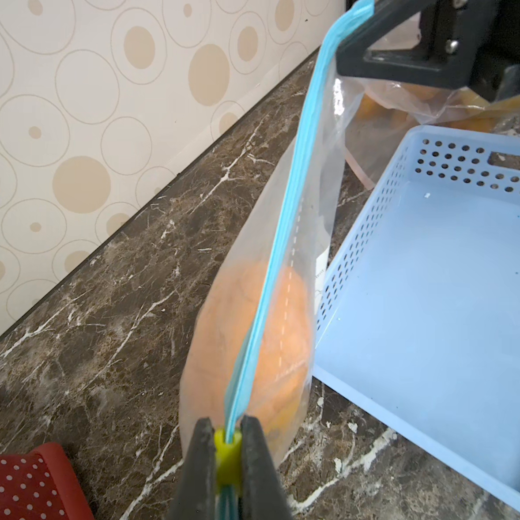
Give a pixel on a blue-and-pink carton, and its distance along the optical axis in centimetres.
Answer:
This photo doesn't show any blue-and-pink carton.
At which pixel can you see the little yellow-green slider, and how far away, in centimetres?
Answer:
x=225, y=457, 8cm
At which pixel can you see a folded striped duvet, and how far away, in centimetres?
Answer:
I don't see any folded striped duvet in this image.
